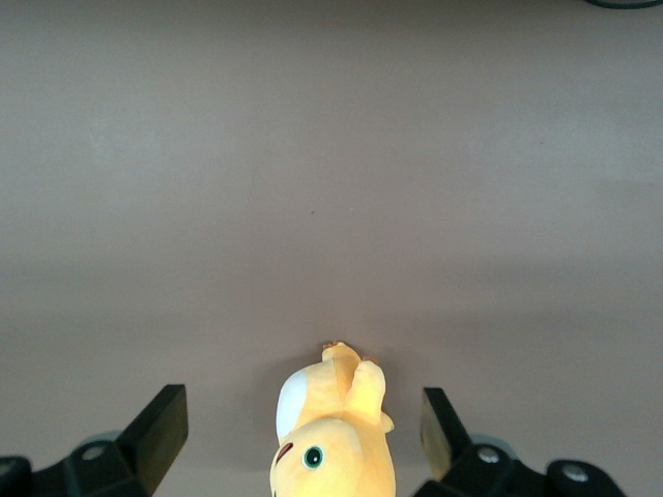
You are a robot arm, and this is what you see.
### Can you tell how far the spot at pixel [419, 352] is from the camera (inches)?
21.4 inches.

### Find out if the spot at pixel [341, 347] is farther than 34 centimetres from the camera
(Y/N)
Y

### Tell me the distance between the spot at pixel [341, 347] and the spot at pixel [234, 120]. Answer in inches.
12.4 inches or so.

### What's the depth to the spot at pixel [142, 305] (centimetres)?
It's about 54.6 centimetres away.

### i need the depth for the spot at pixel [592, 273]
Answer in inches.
Approximately 21.0 inches.

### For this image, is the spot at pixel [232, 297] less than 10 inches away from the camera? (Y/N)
N

